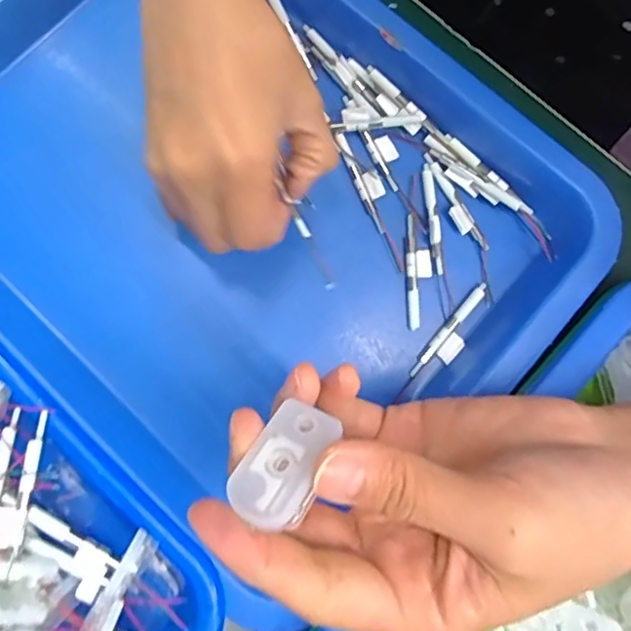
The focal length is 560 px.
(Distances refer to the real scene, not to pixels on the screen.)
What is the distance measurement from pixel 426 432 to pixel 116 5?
11.26 inches

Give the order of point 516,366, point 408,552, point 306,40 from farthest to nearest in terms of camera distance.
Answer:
point 306,40 > point 516,366 > point 408,552

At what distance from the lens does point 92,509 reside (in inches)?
10.58

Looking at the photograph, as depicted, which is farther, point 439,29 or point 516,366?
point 439,29

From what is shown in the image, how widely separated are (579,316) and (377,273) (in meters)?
0.096

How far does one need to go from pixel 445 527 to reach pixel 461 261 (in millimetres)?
169

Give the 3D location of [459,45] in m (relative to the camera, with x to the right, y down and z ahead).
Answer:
(0.083, -0.157, 0.308)

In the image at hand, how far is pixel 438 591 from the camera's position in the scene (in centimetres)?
17.3

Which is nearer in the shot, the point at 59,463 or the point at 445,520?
the point at 445,520

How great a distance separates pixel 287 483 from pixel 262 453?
0.040ft

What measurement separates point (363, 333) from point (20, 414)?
0.164m

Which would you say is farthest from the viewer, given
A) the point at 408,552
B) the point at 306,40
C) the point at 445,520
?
the point at 306,40

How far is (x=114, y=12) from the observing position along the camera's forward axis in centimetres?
29.9

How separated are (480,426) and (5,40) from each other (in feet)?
0.988

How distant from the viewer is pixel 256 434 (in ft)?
0.567

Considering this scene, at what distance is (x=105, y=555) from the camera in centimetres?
24.1

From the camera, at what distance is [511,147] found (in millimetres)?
289

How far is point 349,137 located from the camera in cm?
29.4

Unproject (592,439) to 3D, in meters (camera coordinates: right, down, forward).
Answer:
(0.088, 0.038, 0.193)

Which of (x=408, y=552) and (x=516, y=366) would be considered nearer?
(x=408, y=552)

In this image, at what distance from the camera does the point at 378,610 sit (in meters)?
0.169

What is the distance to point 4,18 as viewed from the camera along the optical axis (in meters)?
0.268

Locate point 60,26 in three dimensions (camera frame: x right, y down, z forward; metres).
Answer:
(-0.147, -0.166, 0.291)
